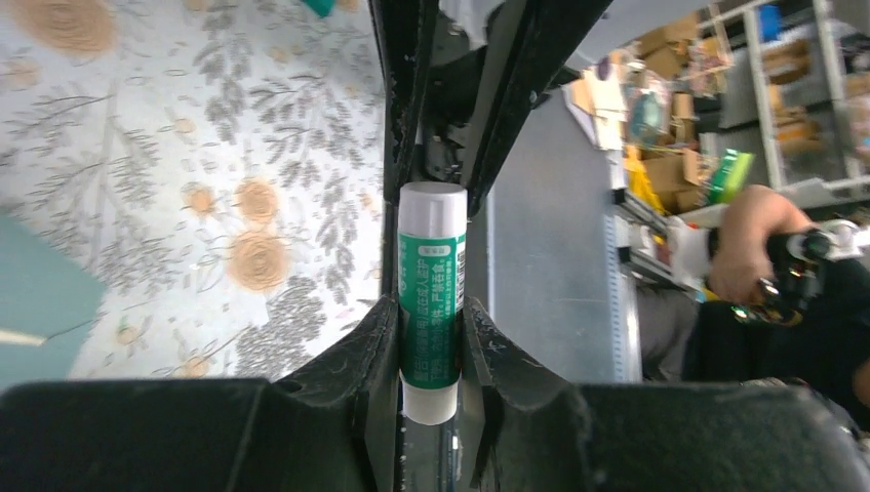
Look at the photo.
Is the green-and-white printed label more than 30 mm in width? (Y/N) N
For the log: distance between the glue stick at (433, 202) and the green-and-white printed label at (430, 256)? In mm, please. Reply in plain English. Best guess: 15 mm.
